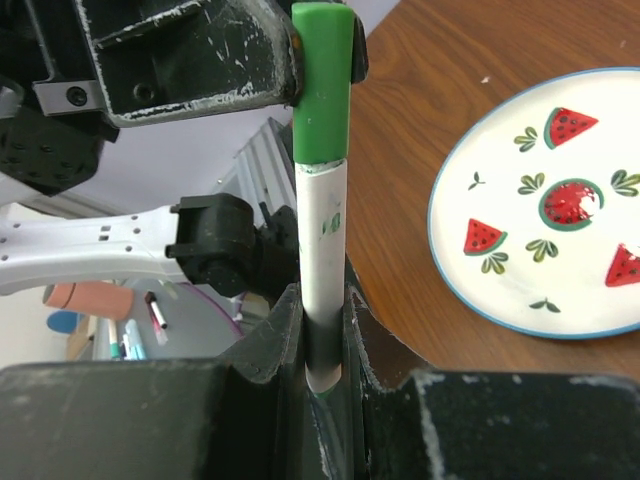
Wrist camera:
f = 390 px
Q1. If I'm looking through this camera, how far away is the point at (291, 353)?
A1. 0.085 meters.

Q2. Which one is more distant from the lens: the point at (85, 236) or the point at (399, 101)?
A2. The point at (399, 101).

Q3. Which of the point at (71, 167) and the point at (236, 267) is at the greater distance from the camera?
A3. The point at (236, 267).

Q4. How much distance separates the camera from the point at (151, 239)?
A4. 0.357 meters.

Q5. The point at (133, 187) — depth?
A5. 0.656 meters.

